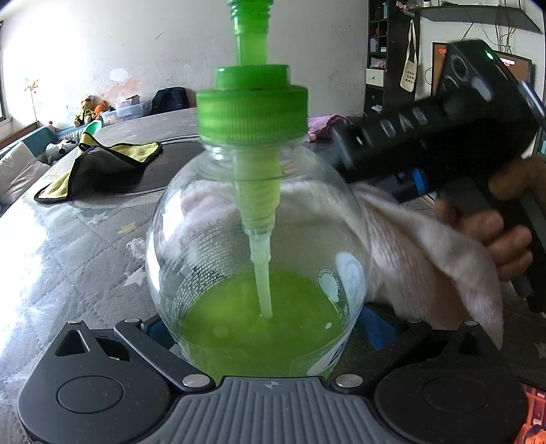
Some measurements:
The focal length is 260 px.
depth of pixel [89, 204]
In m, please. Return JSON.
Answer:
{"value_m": 0.289}
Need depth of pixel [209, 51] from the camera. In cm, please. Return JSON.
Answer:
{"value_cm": 204.3}
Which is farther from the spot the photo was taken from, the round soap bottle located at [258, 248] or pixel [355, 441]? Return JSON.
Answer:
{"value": "round soap bottle located at [258, 248]"}
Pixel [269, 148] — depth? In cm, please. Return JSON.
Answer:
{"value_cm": 7.5}
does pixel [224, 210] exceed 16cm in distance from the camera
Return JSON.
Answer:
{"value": false}
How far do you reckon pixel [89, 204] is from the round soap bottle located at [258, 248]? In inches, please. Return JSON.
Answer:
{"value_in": 12.7}
